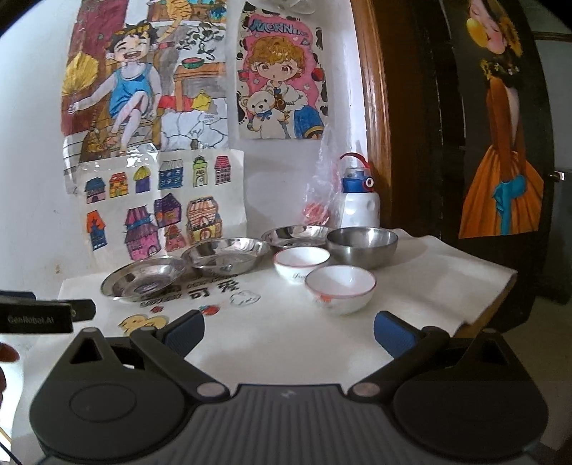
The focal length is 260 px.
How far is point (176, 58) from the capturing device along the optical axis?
1.414 ft

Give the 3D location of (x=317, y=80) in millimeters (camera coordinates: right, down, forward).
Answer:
(77, -463, 622)

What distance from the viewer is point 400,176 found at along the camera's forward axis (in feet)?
2.168

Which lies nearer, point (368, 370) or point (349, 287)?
point (368, 370)

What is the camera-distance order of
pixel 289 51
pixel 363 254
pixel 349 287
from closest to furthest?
pixel 349 287
pixel 363 254
pixel 289 51

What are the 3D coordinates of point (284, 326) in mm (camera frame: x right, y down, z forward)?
(-5, 91, 301)

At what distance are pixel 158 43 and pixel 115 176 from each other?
0.312 meters

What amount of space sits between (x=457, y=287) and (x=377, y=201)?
32.8 centimetres

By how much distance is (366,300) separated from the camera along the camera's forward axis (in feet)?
0.974

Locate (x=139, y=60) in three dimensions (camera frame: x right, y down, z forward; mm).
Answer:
(-318, -400, 388)

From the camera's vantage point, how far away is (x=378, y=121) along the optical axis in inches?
24.15

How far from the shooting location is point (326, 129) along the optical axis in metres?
0.670

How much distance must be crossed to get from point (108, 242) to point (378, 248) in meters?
0.524

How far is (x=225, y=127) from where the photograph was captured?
0.540 m

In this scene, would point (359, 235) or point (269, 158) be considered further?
point (269, 158)

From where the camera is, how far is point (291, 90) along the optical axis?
595 mm

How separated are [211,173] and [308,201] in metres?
0.247

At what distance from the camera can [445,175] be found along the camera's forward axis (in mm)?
731

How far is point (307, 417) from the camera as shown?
0.152ft

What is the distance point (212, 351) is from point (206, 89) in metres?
0.528

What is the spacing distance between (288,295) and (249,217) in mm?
309

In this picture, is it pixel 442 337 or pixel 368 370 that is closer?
pixel 442 337

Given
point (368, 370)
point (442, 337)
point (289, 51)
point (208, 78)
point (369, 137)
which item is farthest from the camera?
point (369, 137)
